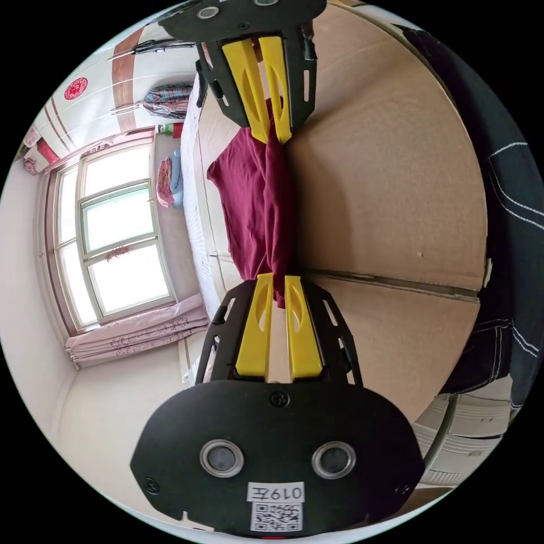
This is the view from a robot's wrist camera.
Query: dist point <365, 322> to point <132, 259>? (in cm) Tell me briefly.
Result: As the crow flies, point <365, 322> to point <132, 259> is 343.4 cm.
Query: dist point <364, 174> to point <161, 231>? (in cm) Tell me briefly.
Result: As the crow flies, point <364, 174> to point <161, 231> is 298.0 cm.
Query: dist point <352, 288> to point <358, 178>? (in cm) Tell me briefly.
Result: As the crow flies, point <352, 288> to point <358, 178> is 10.6 cm.
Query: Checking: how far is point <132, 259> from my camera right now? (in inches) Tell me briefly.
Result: Point <132, 259> lies at roughly 87.1 in from the camera.
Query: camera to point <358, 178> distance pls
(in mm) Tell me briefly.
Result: In camera coordinates, point <358, 178> has a depth of 112 mm.
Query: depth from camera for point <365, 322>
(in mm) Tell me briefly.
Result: Relative to the camera, point <365, 322> sits at a depth of 147 mm.
